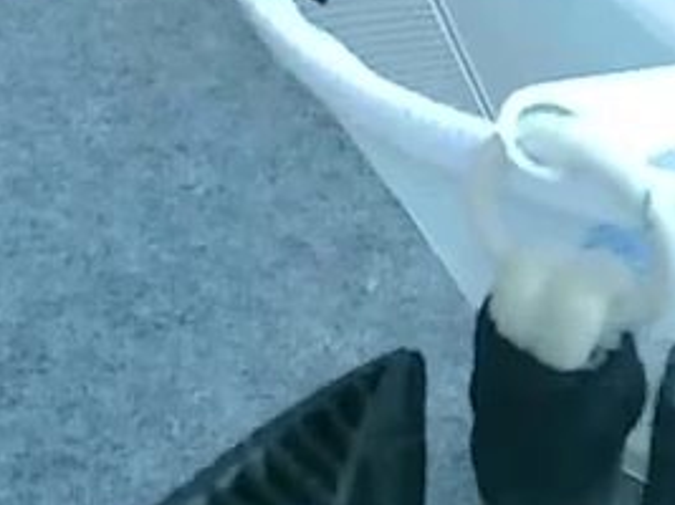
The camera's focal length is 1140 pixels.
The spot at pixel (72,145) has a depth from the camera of 460 millimeters.
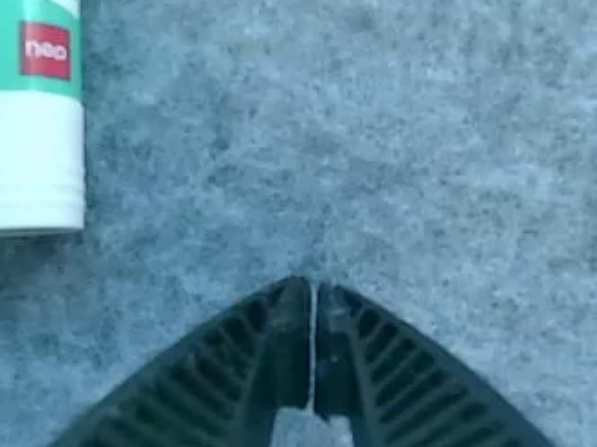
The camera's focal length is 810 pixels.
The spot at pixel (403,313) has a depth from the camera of 135 millimeters.
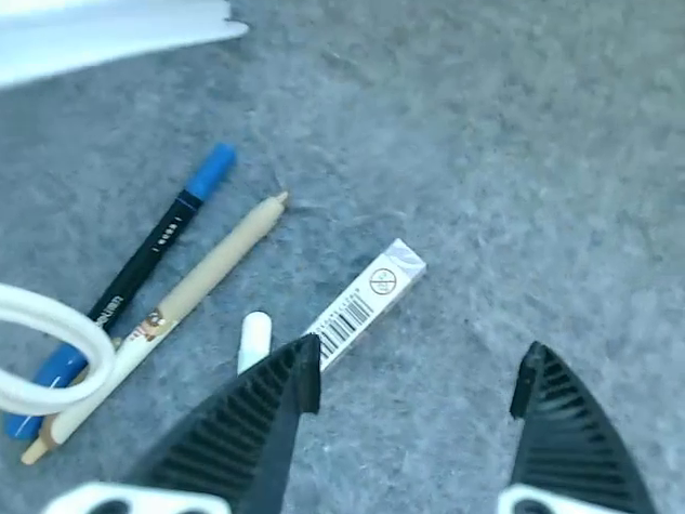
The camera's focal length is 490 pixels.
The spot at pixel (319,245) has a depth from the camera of 202 millimeters.
